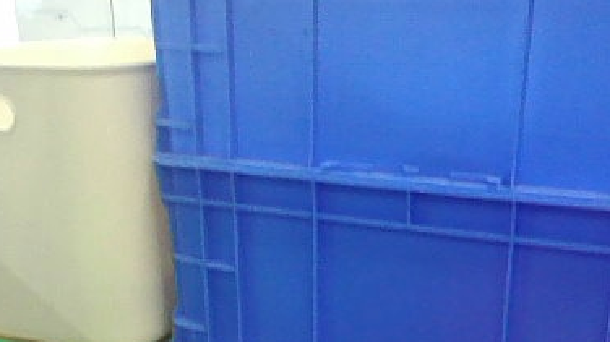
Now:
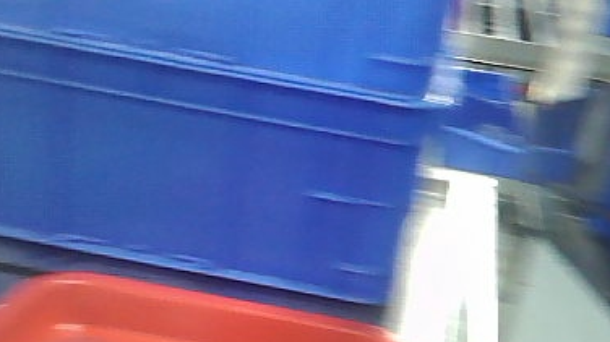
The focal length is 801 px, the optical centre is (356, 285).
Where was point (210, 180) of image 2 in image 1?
[484, 313]
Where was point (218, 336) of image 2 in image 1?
out of view
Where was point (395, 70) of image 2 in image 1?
out of view
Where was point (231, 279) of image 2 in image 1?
out of view
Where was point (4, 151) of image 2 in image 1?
[270, 289]
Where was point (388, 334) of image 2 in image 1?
out of view
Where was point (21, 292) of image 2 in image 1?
out of view
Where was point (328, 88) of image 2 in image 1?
out of view
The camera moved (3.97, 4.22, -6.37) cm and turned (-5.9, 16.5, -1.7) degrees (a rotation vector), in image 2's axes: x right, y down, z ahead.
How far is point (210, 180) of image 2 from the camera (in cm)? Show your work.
In image 1: (484, 313)
Lens distortion: small
Corrected for the turn = (484, 313) rotated by (5.9, -16.5, 1.7) degrees = (252, 230)
Parallax in y = 230 - 180 = 50 px
Pixels from centre = 230 - 285 = -55 px
Depth = (focal length · move down - pixels from centre · move ahead) / parallax = (801 · 4.22 - (-55) · (-6.37)) / 50 = (3380.22 - 350.35) / 50 = 3029.87 / 50 = 60.6 cm
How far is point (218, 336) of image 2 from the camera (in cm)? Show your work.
In image 1: out of view, so can't triangulate
Depth ≈ 53.2 cm
